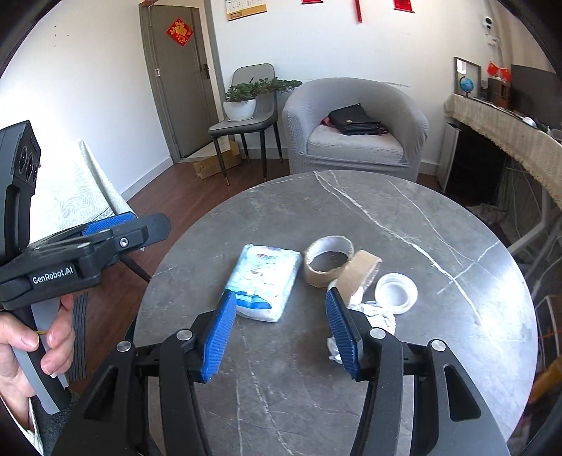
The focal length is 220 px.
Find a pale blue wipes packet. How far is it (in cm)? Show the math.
Pixel: (262, 279)
Opposite edges: (233, 270), (290, 291)
Size in pixels = √((290 - 233)² + (291 - 270)²) = 61 px
Physical size ≈ 5.7 cm
Depth = focal length × physical size / size in pixels = 220 × 5.7 / 61 = 20.6 cm
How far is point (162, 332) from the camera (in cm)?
17.3
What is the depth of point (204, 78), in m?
2.04
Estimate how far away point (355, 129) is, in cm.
99.4
